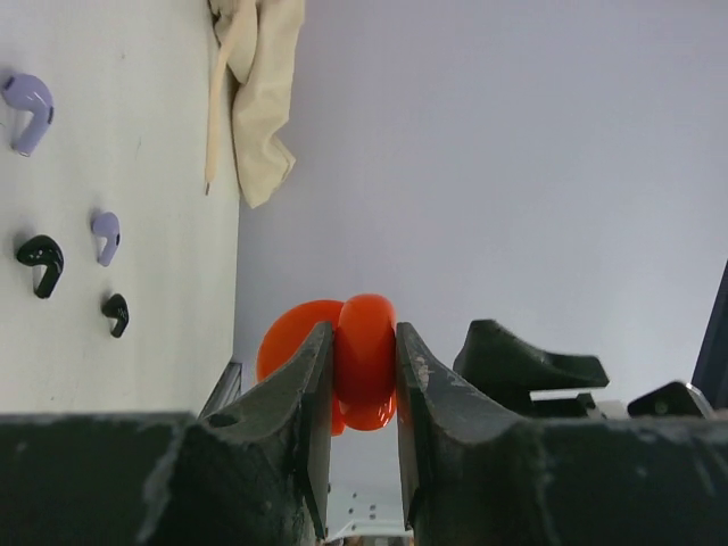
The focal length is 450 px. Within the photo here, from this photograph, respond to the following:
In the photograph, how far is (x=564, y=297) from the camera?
2.641ft

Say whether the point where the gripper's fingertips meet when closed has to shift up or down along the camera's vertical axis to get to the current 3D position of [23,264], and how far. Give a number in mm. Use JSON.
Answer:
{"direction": "up", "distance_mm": 23}

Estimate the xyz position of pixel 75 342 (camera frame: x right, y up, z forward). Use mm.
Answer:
(-166, -40, 246)

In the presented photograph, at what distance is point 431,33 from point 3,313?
701 mm

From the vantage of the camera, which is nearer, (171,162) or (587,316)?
(171,162)

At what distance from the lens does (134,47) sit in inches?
11.31

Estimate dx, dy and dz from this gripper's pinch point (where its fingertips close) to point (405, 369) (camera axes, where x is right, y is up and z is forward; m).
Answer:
(0.011, -0.004, -0.044)

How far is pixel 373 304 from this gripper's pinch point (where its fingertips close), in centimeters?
0.9

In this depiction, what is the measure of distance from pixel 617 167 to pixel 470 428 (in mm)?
838

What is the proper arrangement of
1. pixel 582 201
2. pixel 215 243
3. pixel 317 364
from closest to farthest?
pixel 317 364, pixel 215 243, pixel 582 201

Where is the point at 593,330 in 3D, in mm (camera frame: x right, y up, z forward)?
(414, -109, 821)

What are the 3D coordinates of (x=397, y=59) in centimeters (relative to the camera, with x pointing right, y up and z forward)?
(4.2, 34.1, 70.9)

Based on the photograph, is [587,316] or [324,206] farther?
[587,316]

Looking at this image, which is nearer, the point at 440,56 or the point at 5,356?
the point at 5,356

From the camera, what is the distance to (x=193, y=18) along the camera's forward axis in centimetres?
39.7

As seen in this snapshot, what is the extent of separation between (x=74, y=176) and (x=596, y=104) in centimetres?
77.8

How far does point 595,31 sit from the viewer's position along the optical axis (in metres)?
0.720

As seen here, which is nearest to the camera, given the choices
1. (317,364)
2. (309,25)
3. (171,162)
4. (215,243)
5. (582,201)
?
(317,364)

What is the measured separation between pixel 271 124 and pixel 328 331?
0.515 meters

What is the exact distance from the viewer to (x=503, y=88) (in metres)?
0.728

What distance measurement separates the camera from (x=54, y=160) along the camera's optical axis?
0.700 ft

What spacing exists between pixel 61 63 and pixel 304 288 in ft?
1.889

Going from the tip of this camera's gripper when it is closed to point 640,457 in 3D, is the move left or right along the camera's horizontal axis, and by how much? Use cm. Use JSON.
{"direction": "right", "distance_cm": 2.2}

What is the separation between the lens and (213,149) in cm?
48.8

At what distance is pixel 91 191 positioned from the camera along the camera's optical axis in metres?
0.249

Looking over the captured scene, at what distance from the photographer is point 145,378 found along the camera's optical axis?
1.163 ft

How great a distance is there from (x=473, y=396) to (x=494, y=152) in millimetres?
723
